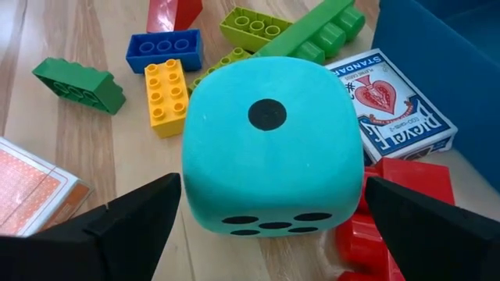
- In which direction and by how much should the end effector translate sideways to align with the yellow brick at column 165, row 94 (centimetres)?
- 7.8 centimetres to the left
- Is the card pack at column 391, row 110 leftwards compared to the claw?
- no
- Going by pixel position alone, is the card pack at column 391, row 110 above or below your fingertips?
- above
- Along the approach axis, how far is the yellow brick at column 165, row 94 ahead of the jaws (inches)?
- 4.2 inches
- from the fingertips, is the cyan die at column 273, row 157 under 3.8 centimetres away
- yes
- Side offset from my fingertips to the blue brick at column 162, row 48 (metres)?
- 0.090 metres to the left
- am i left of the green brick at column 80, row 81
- no
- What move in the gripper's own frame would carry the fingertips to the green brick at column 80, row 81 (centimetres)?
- 14.4 centimetres to the left; 3.0 centimetres up; 10.7 centimetres forward
